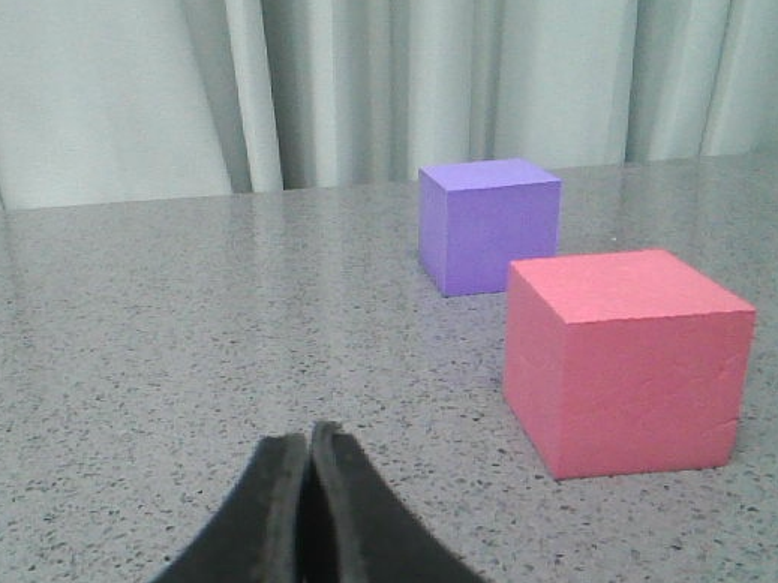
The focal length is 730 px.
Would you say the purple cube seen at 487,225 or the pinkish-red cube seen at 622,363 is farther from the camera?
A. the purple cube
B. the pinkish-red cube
A
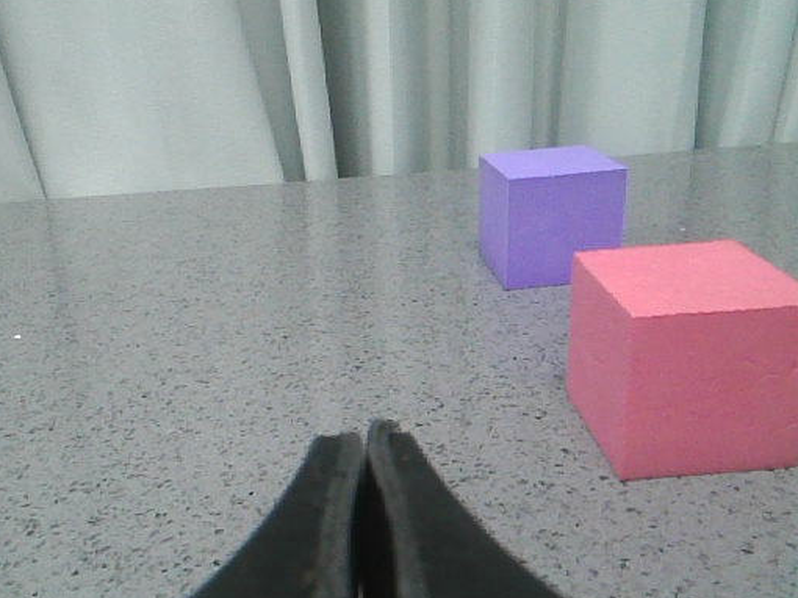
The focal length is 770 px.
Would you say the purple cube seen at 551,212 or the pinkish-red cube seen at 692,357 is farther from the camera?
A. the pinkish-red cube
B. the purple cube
B
